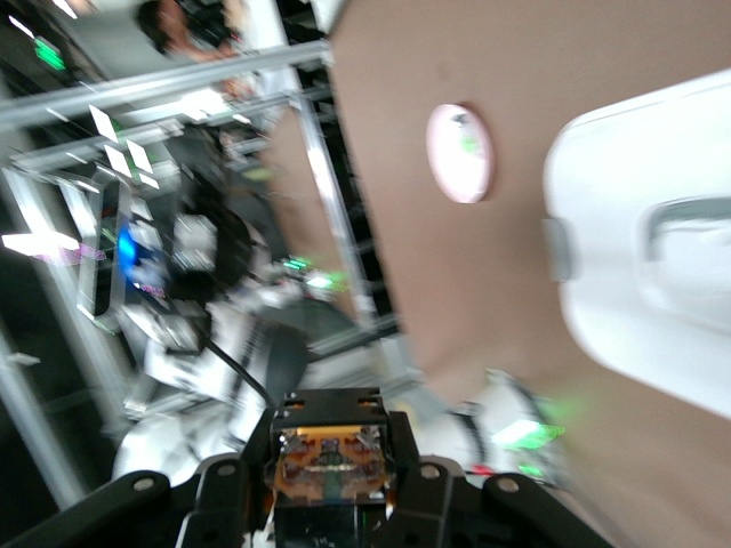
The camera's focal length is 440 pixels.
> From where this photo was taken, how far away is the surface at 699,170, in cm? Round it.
Somewhere near 28cm.
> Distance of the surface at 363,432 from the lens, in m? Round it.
Roughly 0.13m.
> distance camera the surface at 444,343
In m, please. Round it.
Depth: 1.25m.
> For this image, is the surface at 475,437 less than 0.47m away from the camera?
no
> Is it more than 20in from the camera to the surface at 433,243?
yes
